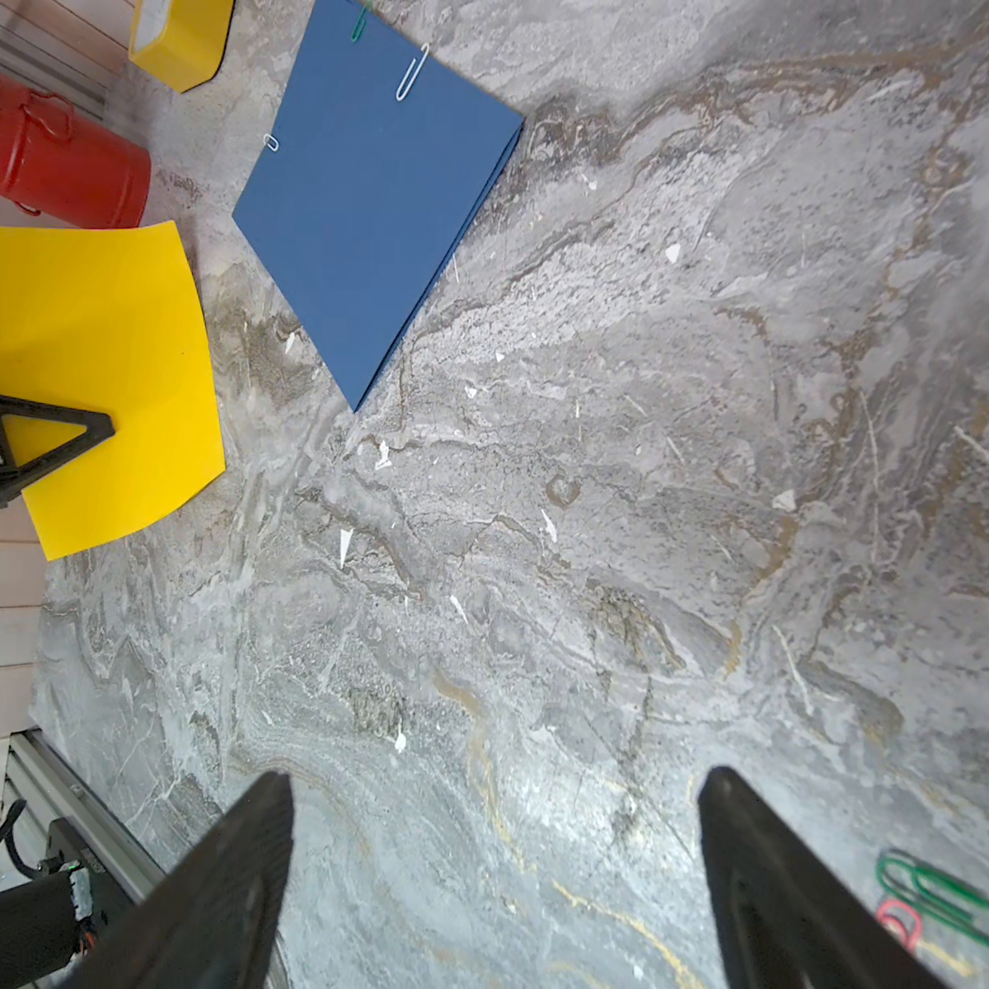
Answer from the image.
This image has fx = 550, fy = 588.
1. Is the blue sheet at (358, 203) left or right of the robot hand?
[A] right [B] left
B
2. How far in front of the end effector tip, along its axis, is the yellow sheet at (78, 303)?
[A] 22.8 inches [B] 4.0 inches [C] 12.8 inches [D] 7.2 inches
C
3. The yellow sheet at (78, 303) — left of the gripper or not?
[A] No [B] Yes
B
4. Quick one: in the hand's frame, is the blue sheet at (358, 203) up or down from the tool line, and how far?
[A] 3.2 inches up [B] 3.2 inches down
A
